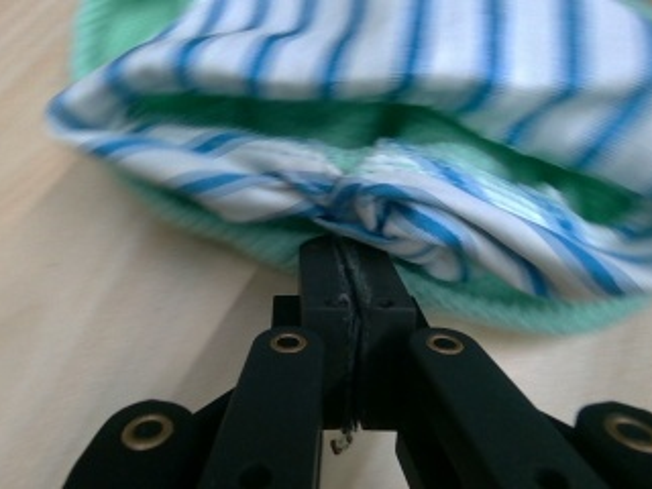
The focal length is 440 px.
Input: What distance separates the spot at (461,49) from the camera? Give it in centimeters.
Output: 8.4 cm
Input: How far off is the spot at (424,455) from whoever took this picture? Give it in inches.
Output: 2.7 in
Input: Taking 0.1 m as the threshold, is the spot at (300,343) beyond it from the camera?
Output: Nope
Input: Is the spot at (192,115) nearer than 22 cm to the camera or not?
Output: Yep
